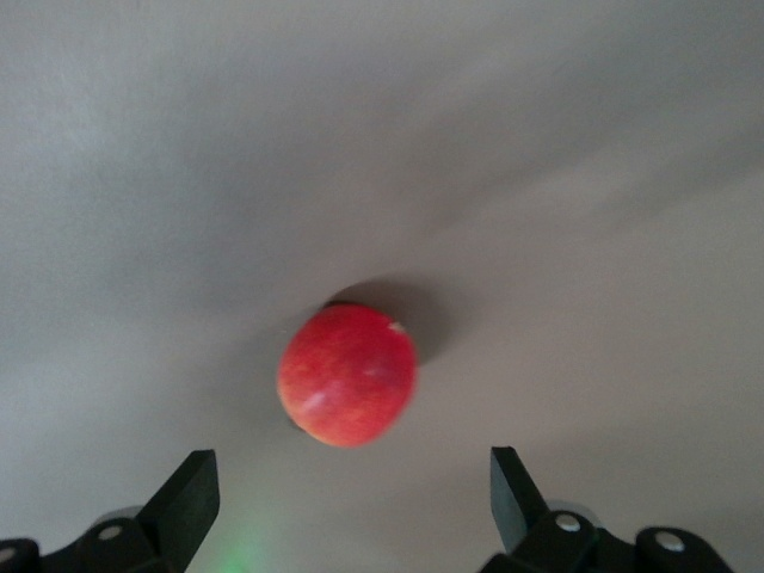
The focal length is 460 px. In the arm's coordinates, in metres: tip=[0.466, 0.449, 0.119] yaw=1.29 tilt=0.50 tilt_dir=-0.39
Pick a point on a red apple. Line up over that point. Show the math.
Red apple: pixel (349, 364)
Where the gripper would land: (375, 269)
Offset right in the picture ~ -0.011 m
Offset up in the picture ~ -0.024 m
Picture right, in the arm's axes = (cos(yaw), sin(yaw)) = (cos(1.29), sin(1.29)) = (0.277, 0.961)
Picture up, in the arm's axes = (-sin(yaw), cos(yaw)) = (-0.961, 0.277)
Move = offset right * picture right + offset up * picture up = -0.011 * (0.277, 0.961) + (-0.024) * (-0.961, 0.277) = (0.020, -0.017) m
Goal = tip + move = (0.466, 0.449) + (0.020, -0.017) = (0.486, 0.432) m
Distance to move = sqrt(0.020**2 + (-0.017)**2) = 0.026 m
Lined up before moving (within 0.02 m)? 0.026 >= 0.02, so no
